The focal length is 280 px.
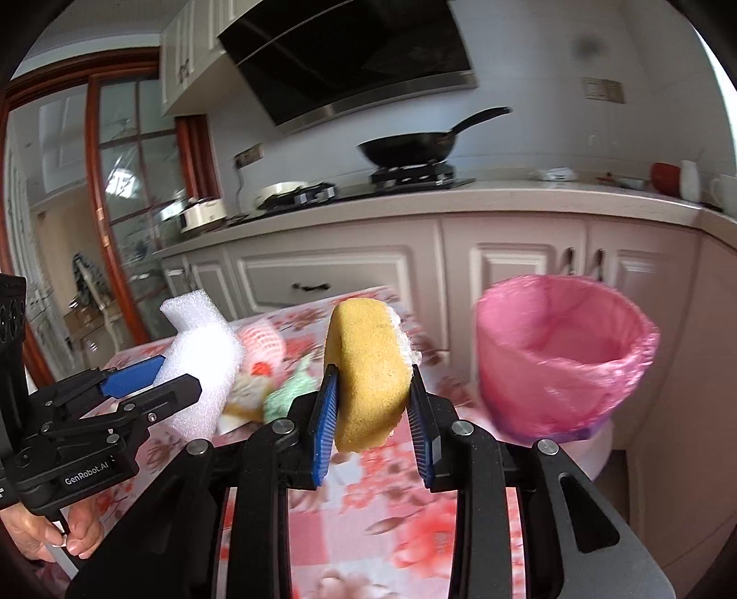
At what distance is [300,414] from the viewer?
0.086m

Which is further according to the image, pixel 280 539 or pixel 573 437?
pixel 573 437

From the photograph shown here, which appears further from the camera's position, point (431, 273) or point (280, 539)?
point (431, 273)

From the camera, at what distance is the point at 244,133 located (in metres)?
1.306

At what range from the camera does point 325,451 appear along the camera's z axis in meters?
0.076

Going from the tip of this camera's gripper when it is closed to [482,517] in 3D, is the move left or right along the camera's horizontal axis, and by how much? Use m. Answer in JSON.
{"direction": "right", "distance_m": 0.023}

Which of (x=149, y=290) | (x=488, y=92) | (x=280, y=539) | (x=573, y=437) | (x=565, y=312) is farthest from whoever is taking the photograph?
(x=149, y=290)

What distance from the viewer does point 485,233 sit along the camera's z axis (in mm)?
497

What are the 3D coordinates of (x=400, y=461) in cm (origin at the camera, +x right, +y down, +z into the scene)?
(2.8, 14.8, 23.7)

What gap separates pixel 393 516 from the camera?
7.30 inches

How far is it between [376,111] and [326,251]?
72.5 centimetres

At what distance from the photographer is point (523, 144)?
2.597ft

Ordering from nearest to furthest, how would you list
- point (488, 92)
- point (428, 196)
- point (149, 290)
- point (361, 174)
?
1. point (428, 196)
2. point (488, 92)
3. point (361, 174)
4. point (149, 290)

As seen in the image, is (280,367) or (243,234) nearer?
(280,367)

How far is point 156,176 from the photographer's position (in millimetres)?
1284

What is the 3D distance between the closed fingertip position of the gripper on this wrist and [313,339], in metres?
0.364

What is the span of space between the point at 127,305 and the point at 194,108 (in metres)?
1.255

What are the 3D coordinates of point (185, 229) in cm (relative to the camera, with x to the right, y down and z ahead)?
(-101.5, -41.2, 128.3)

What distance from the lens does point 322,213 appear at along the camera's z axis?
2.021 ft

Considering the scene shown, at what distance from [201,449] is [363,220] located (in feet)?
1.913

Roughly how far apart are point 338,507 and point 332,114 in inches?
49.13

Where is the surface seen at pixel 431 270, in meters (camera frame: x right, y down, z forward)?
(0.128, -0.072, 0.587)

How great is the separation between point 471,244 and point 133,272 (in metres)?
1.782

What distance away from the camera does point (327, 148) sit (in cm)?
114.3

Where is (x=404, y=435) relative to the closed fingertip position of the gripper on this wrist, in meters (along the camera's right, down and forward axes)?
(0.033, 0.096, 0.137)

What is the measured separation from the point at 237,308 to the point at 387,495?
98.0 cm

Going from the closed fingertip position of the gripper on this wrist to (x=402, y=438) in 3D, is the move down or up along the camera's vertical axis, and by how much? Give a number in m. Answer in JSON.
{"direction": "down", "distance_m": 0.099}
